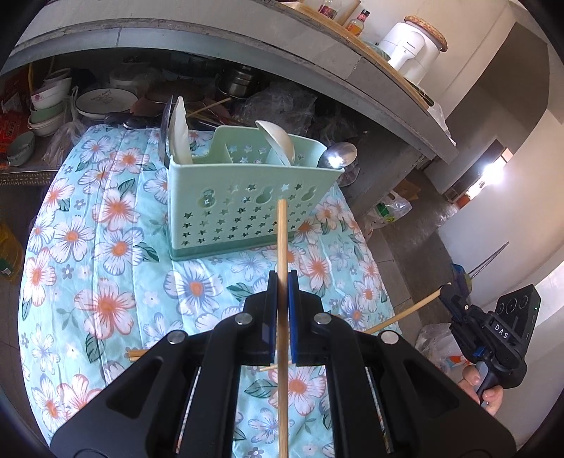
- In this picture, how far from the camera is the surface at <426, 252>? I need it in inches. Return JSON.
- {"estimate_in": 70}
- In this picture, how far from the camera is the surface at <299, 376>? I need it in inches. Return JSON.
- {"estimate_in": 8}
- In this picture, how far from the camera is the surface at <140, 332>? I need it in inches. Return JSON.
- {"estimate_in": 6}
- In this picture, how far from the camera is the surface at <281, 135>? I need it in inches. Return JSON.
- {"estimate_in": 7}
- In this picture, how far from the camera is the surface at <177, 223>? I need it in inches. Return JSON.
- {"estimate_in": 8}
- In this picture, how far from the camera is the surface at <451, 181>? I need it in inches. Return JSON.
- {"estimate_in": 133}
